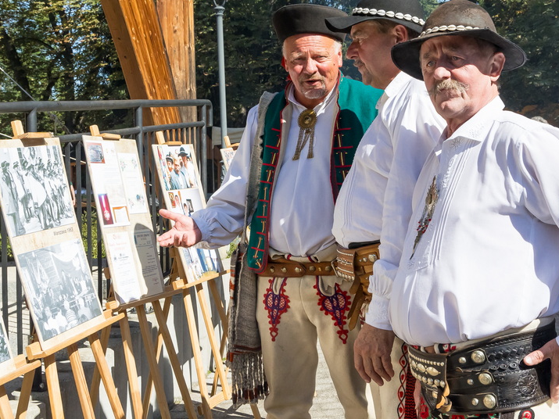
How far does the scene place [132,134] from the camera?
418 centimetres

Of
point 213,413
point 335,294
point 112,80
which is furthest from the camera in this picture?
point 112,80

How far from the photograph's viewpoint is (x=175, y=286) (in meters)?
3.87

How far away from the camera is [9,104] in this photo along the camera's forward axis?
280 cm

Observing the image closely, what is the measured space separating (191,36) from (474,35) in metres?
4.32

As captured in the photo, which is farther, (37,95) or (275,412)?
(37,95)

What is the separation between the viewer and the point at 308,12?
126 inches

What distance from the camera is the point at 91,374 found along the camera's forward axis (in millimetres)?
3958

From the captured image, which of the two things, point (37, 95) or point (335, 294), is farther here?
point (37, 95)

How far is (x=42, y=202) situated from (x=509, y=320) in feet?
5.04

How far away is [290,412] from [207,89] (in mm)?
26616

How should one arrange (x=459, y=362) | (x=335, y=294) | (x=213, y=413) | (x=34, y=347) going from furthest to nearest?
(x=213, y=413)
(x=335, y=294)
(x=34, y=347)
(x=459, y=362)

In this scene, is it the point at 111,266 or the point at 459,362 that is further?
the point at 111,266

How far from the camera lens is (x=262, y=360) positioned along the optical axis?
340 centimetres

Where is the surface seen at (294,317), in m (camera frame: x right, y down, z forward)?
(0.06, 0.43, 3.26)

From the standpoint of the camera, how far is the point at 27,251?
256 centimetres

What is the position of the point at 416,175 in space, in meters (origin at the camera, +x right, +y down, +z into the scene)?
(0.40, -0.10, 2.39)

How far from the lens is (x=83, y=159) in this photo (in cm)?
640

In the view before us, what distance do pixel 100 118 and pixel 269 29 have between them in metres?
6.73

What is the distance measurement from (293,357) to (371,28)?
1.33m

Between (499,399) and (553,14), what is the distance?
78.3ft

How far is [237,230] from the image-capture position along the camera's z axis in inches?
136

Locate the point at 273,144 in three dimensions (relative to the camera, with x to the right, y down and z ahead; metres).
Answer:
(-0.03, -0.26, 3.31)
